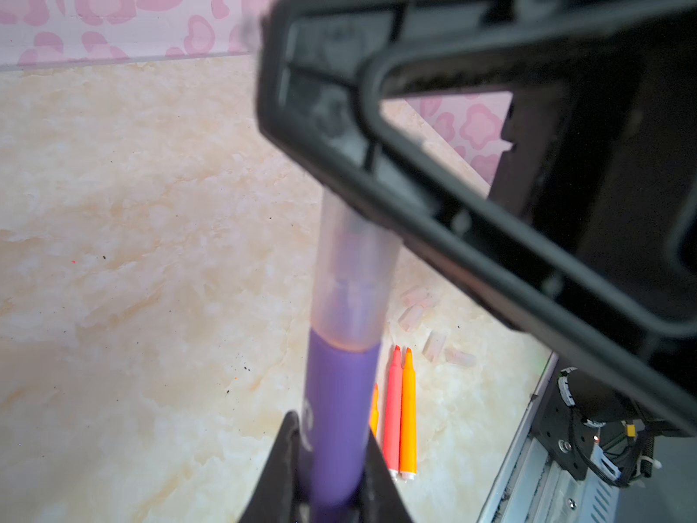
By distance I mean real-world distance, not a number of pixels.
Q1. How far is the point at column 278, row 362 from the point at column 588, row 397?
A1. 38.9 centimetres

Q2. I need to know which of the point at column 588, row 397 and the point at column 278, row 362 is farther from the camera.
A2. The point at column 588, row 397

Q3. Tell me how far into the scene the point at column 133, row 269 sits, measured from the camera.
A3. 28.0 centimetres

